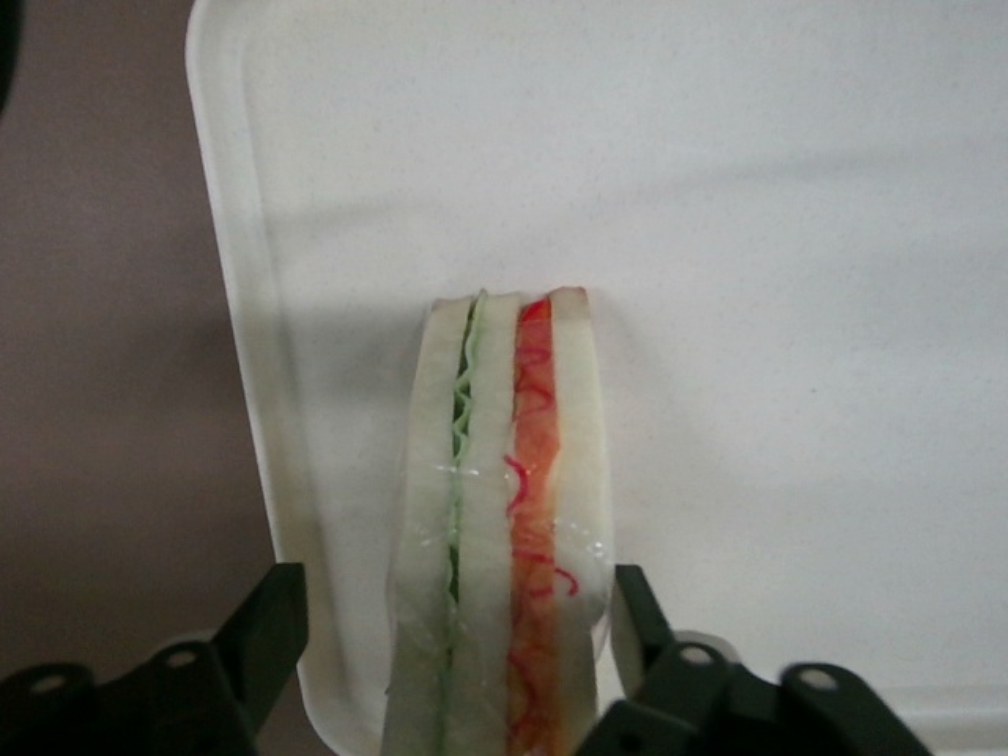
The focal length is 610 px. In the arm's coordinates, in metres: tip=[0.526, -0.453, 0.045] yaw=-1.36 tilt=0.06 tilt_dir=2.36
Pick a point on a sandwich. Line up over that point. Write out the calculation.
Sandwich: pixel (501, 550)
Going straight down, the gripper lands at: (463, 582)
Offset right in the picture ≈ 0.012 m
Offset up in the picture ≈ 0.017 m
Picture right, in the arm's axes = (cos(yaw), sin(yaw)) = (cos(-1.36), sin(-1.36)) = (0.209, -0.978)
Picture up, in the arm's axes = (-sin(yaw), cos(yaw)) = (0.978, 0.209)
Move = offset right * picture right + offset up * picture up = 0.012 * (0.209, -0.978) + 0.017 * (0.978, 0.209) = (0.019, -0.008) m
Target = tip + move = (0.526, -0.453) + (0.019, -0.008) = (0.545, -0.461) m
Length of the move = sqrt(0.019^2 + (-0.008)^2) = 0.021 m
Lined up before the move (within 0.02 m)? 0.021 >= 0.02, so no
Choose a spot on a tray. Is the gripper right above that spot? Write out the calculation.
Tray: pixel (767, 181)
Going straight down, the gripper lands at: (463, 582)
Offset right in the picture ≈ 0.088 m
Offset up in the picture ≈ 0.106 m
Picture right, in the arm's axes = (cos(yaw), sin(yaw)) = (cos(-1.36), sin(-1.36)) = (0.209, -0.978)
Picture up, in the arm's axes = (-sin(yaw), cos(yaw)) = (0.978, 0.209)
Move = offset right * picture right + offset up * picture up = 0.088 * (0.209, -0.978) + 0.106 * (0.978, 0.209) = (0.122, -0.064) m
Target = tip + move = (0.526, -0.453) + (0.122, -0.064) = (0.648, -0.517) m
Length of the move = sqrt(0.122^2 + (-0.064)^2) = 0.138 m
Lined up (within 0.02 m)? 0.138 >= 0.02, so no
